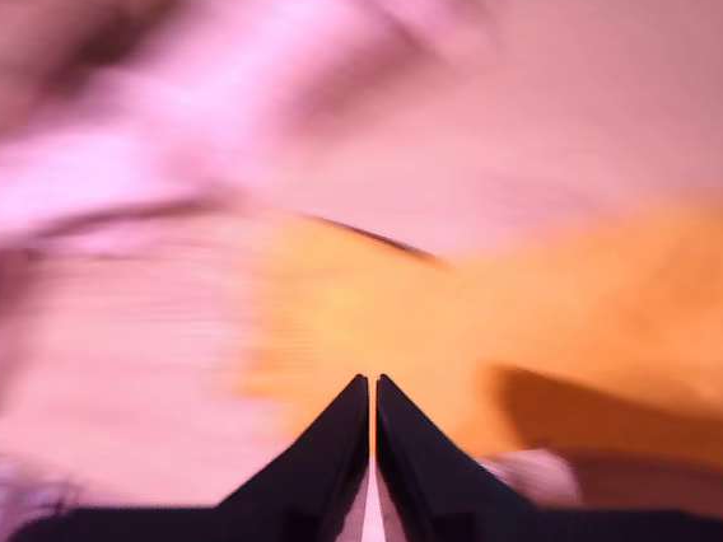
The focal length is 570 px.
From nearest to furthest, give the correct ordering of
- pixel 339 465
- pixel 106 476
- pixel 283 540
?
pixel 283 540 < pixel 339 465 < pixel 106 476

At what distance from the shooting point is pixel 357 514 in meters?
0.11

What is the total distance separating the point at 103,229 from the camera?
0.31 metres

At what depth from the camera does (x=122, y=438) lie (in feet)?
0.91

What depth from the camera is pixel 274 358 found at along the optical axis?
0.831ft

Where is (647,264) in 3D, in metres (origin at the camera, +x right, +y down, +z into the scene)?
(0.099, -0.002, 0.199)

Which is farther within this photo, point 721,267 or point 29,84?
point 29,84

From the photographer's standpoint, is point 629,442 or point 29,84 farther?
point 29,84

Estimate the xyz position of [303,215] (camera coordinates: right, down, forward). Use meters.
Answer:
(-0.028, -0.026, 0.273)

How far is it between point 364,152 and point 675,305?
146mm

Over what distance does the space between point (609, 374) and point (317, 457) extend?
0.14m

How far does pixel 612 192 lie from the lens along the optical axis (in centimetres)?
21.3

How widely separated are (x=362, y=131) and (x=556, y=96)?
89mm

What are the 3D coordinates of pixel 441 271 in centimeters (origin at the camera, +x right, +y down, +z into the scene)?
(3.2, 0.0, 23.2)

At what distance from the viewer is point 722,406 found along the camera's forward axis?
0.18 metres

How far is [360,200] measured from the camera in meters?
0.26

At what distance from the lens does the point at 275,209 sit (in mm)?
282

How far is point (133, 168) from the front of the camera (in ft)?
0.92

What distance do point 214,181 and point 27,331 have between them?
152mm

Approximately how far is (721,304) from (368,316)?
0.410 ft

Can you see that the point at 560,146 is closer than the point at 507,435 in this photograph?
No

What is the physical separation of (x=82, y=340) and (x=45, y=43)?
0.841 ft

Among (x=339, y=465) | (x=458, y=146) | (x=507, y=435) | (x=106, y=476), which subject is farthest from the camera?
(x=106, y=476)
